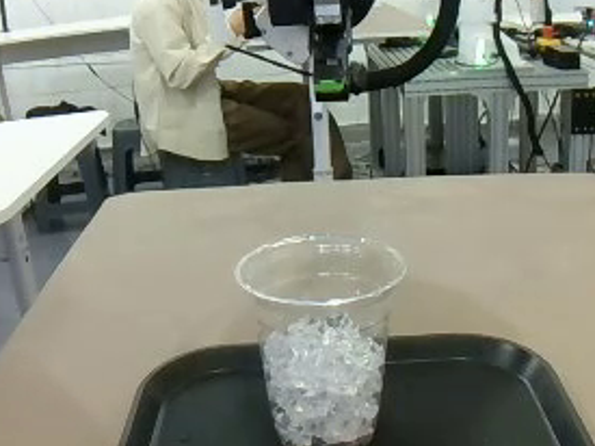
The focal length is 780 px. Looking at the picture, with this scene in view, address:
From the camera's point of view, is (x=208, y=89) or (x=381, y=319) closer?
(x=381, y=319)

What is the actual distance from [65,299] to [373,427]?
1.063 ft

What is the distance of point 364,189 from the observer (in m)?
0.876

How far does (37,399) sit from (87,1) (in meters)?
3.523

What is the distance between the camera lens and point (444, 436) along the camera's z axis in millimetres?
442

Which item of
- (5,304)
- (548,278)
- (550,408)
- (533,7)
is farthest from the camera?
(533,7)

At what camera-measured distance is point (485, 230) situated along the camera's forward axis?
747 mm

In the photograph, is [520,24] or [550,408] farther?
[520,24]

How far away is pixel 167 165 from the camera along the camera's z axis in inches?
101.44

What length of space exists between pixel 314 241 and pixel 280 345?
0.078 metres

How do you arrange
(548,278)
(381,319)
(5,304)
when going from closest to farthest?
1. (381,319)
2. (548,278)
3. (5,304)

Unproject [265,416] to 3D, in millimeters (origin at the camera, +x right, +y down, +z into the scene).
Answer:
(-19, 119, 472)

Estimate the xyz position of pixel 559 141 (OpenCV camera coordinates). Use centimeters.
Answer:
(89.5, -28.0, 257.7)

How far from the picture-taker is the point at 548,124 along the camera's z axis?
257.3cm

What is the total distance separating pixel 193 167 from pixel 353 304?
221.9 cm

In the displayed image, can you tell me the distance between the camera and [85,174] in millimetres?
3287

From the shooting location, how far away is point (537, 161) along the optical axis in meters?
2.501

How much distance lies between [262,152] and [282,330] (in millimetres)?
2233

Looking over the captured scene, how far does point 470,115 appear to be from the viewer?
2.686 m

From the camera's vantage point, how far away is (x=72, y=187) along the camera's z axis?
336.1 cm

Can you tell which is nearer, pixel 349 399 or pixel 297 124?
pixel 349 399

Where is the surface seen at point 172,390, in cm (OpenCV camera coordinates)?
(-8.2, 11.0, 50.2)

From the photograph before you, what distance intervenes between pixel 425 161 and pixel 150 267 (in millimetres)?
2095
